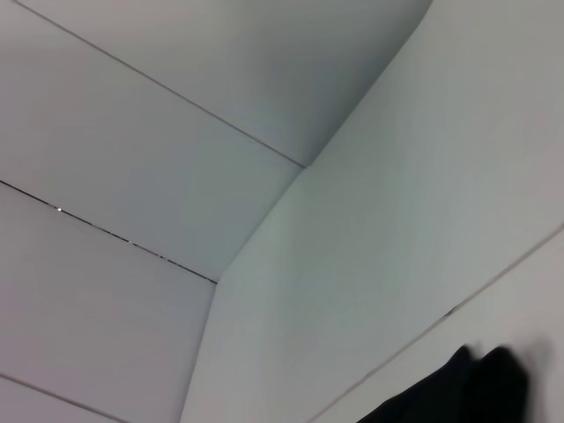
Q: Estimate how far from the lens the spot at pixel <393, 124> is. A rough figure will do. Tell me briefly.
A: Somewhere near 76 cm.
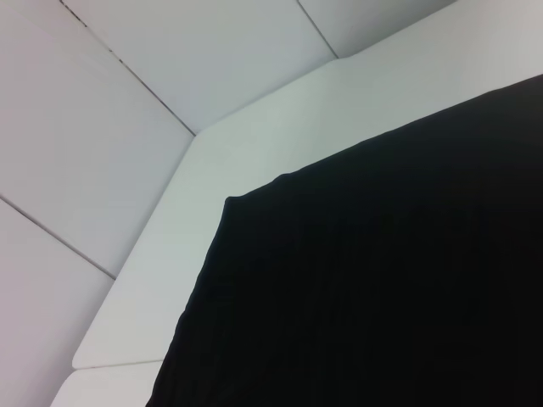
Q: Estimate how far from the lens the spot at pixel <405, 238> is. A rough figure will do. Tell me briefly.
A: Somewhere near 52 cm.
